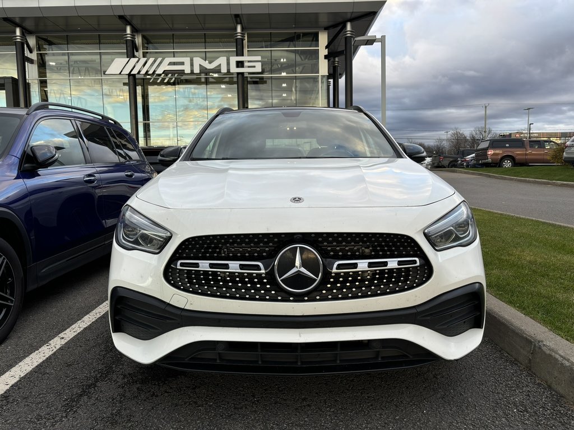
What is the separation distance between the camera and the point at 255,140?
130 inches

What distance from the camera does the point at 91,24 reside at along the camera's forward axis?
21.8 m

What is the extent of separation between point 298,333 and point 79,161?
338 cm

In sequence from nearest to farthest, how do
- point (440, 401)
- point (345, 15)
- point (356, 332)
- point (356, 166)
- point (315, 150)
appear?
point (356, 332), point (440, 401), point (356, 166), point (315, 150), point (345, 15)

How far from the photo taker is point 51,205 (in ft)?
11.1

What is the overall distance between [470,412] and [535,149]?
86.3 feet

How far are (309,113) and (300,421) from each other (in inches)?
102

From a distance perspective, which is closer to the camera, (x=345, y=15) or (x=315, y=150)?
(x=315, y=150)

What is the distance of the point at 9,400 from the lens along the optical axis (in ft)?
7.04

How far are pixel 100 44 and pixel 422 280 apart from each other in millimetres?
26202

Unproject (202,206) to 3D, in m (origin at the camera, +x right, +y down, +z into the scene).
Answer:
(-0.41, -0.04, 1.96)

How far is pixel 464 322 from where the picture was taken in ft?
6.35

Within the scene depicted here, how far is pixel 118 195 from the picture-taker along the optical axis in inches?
181

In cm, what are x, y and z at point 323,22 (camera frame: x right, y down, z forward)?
(193, -1017, 2125)

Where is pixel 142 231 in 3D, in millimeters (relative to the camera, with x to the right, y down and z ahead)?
(-713, 81, 1985)

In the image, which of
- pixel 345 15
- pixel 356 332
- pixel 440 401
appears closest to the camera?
pixel 356 332

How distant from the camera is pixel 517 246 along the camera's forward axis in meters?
4.89

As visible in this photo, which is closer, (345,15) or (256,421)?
(256,421)

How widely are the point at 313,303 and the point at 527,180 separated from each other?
17.5 metres

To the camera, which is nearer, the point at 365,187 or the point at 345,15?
the point at 365,187

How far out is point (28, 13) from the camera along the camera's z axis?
20188 mm

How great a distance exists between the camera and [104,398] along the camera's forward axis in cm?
215

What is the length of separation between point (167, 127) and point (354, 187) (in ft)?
76.6
